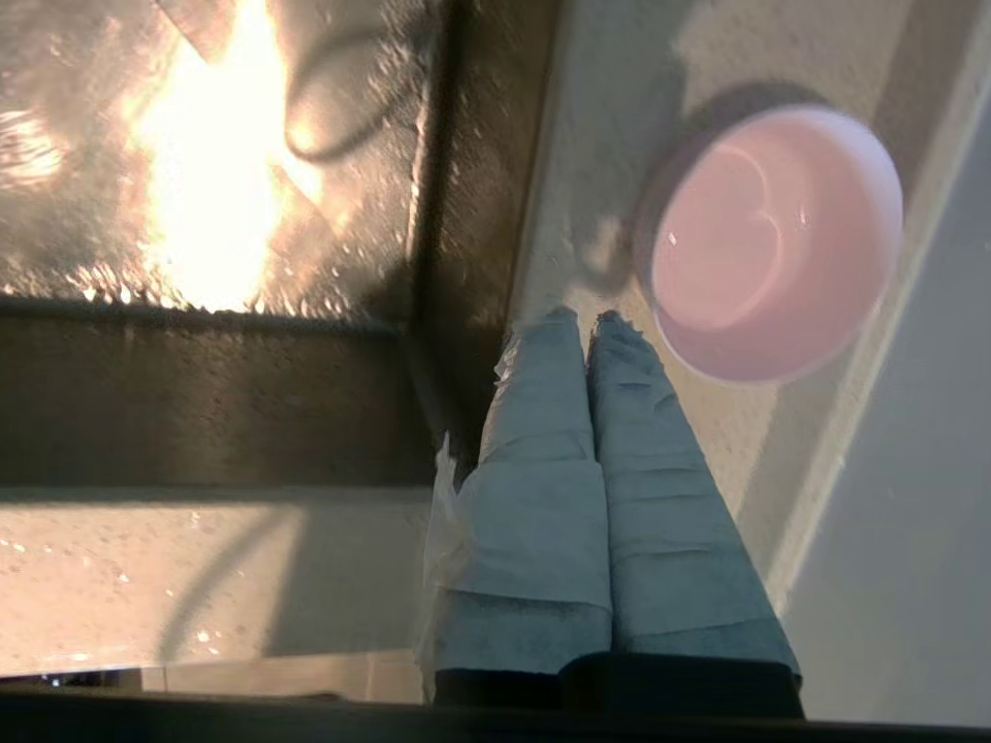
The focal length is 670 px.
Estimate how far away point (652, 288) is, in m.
0.292
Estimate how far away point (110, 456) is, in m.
0.338
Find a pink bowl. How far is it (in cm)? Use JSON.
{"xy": [765, 239], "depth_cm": 33.0}
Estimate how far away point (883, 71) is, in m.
0.304
